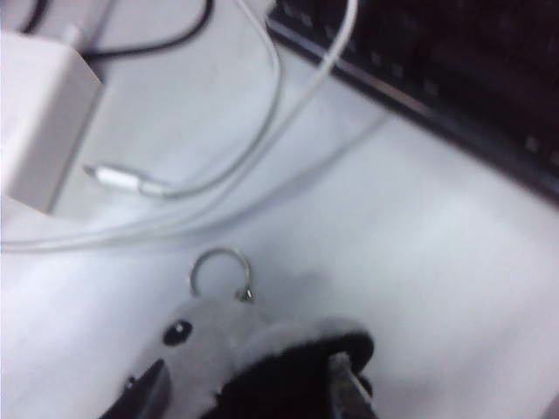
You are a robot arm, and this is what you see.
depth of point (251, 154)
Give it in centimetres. 17.9 centimetres.
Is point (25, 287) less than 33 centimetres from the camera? Yes.
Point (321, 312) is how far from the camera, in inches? 6.2 inches.
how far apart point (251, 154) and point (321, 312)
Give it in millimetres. 75 millimetres.
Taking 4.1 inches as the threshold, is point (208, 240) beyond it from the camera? Yes.
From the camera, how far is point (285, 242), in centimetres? 16.7 centimetres.
